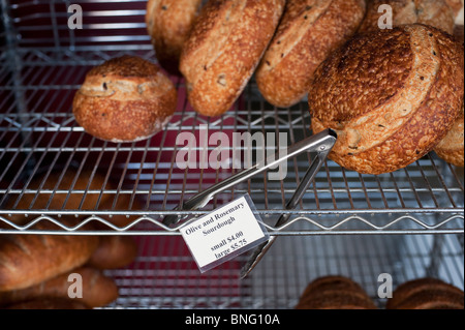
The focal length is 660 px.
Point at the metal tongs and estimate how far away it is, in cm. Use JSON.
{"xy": [243, 175], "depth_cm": 69.8}
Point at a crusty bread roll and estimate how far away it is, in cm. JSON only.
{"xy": [125, 100], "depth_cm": 85.9}
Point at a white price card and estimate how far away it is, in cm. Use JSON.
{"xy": [224, 233], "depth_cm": 71.3}
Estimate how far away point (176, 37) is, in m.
0.940
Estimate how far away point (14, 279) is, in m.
0.869
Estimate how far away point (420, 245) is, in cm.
119.7
